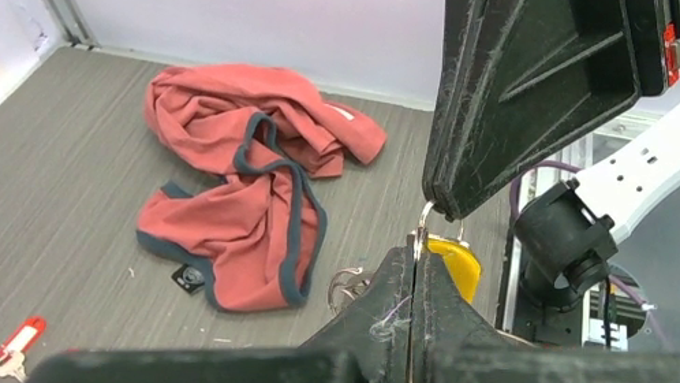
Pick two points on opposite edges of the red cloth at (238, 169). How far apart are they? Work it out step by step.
True span ≈ 26.9 cm
Endpoints: (190, 265), (289, 69)
Apparent span = √((289 - 190)² + (265 - 69)²) = 220 px
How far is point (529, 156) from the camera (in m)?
0.17
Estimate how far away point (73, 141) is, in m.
0.68
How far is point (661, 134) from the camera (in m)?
0.45
